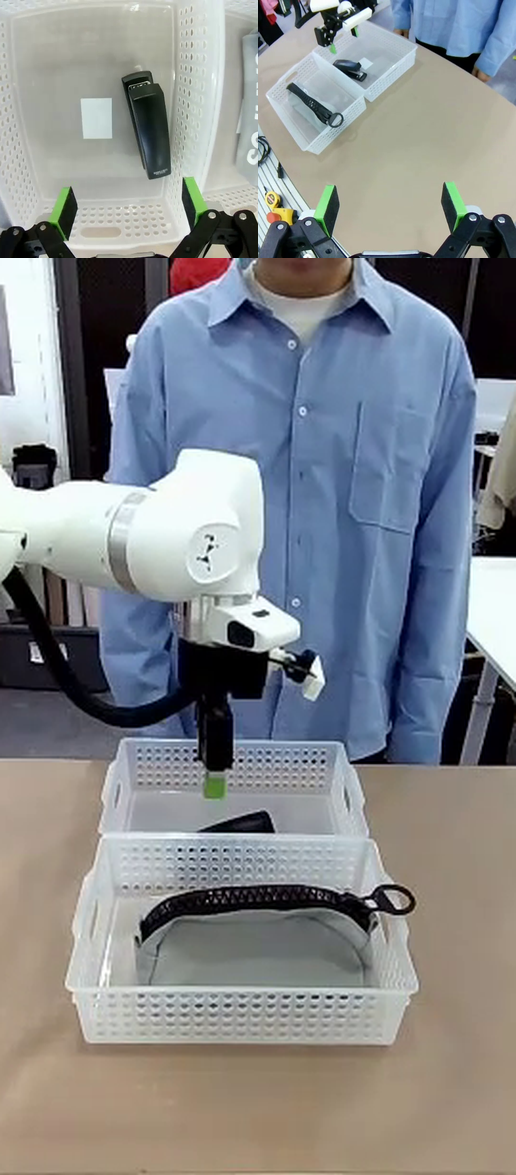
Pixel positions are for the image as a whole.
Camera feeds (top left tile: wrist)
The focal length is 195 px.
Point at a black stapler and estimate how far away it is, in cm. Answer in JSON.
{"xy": [148, 132], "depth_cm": 18.1}
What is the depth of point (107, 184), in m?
0.266
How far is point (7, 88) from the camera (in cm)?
19.0
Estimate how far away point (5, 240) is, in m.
0.080
